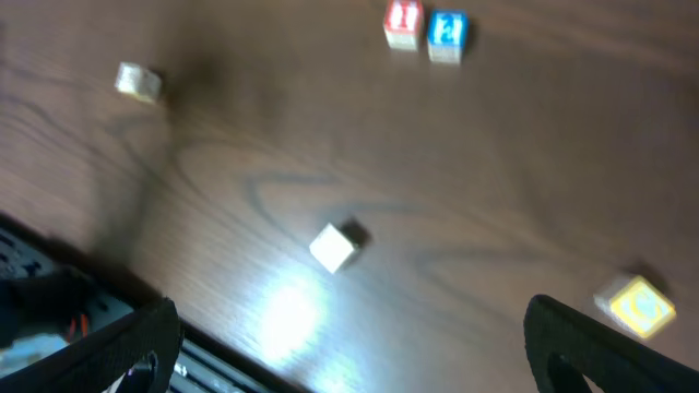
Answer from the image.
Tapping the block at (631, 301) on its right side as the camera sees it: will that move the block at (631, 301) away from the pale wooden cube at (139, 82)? no
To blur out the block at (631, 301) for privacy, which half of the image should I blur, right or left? right
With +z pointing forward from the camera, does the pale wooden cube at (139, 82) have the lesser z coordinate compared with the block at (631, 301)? no
